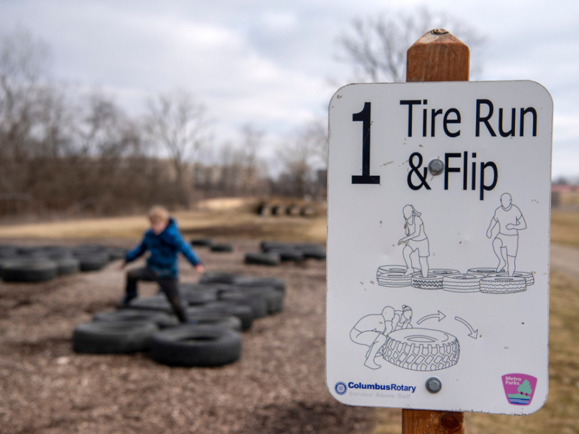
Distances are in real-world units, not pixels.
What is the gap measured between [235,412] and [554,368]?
4.13 metres

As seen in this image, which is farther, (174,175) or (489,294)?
(174,175)

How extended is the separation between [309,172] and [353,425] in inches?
2165

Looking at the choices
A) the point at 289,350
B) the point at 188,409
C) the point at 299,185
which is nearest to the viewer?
the point at 188,409

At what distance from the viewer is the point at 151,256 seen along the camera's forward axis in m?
7.00

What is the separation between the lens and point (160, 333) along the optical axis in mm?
6203

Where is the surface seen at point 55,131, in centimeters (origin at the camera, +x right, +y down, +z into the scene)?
(-1845, -677, 3997)

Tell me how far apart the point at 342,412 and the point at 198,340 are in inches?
92.1

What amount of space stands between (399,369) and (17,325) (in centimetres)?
735

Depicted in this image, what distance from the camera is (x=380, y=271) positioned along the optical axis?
1.51 m

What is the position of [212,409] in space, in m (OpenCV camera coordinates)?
(-0.72, 1.80, 4.70)

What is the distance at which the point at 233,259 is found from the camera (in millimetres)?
15917

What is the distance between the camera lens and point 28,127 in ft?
119

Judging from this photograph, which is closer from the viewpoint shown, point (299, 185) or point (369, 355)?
point (369, 355)

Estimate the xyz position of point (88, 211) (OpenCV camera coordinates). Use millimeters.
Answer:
(-15533, -437, 39095)

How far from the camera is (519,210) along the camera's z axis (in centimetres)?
147

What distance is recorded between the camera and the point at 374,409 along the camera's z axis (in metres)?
4.97

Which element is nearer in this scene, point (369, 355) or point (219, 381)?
point (369, 355)

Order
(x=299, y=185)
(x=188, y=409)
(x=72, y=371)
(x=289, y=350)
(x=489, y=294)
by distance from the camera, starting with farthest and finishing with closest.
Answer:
(x=299, y=185)
(x=289, y=350)
(x=72, y=371)
(x=188, y=409)
(x=489, y=294)

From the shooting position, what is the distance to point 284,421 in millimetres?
4498

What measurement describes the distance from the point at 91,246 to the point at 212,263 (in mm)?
3943

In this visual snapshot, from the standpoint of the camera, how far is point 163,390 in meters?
5.10

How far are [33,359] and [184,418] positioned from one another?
2441mm
